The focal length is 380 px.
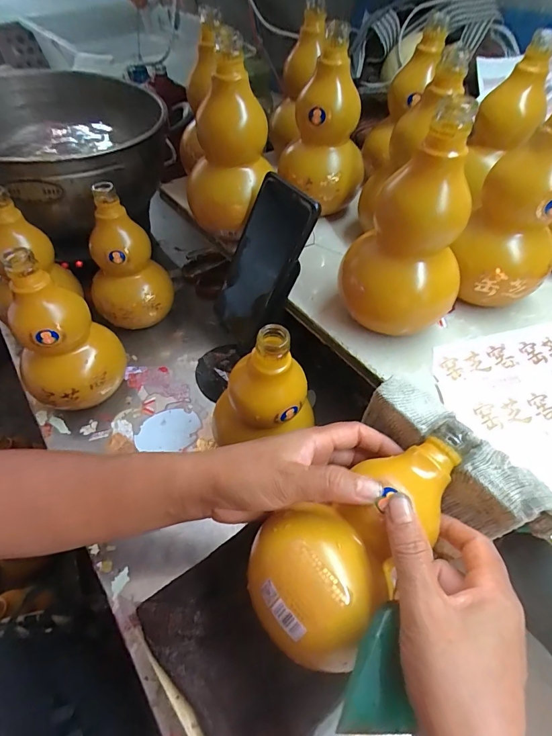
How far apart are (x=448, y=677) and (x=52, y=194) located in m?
0.56

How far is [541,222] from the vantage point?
31.8cm

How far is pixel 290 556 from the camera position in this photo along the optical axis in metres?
0.23

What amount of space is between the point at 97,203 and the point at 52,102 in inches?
10.71

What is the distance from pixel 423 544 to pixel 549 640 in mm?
247

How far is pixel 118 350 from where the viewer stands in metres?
0.43

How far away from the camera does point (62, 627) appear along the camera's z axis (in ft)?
1.27

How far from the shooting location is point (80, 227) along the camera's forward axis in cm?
48.2

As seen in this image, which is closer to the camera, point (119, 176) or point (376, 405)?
point (376, 405)

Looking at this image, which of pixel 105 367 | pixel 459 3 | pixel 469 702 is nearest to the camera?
pixel 469 702

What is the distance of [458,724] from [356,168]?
1.535ft

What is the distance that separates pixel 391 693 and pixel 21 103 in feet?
2.62

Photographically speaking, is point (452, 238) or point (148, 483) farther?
point (452, 238)

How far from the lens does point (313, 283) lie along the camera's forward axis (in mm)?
483

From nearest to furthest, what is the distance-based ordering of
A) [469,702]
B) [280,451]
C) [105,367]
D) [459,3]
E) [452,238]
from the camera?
[469,702], [280,451], [452,238], [105,367], [459,3]

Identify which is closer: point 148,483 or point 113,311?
point 148,483

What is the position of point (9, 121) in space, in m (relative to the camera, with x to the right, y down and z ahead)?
(-0.370, -0.343, 0.532)

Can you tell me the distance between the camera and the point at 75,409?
1.357 ft

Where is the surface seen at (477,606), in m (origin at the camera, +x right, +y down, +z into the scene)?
(0.105, 0.125, 0.200)

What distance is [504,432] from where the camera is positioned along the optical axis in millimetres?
299

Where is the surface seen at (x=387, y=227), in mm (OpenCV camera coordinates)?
(88, -110, 301)

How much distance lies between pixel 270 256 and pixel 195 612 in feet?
1.03

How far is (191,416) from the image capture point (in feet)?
1.45
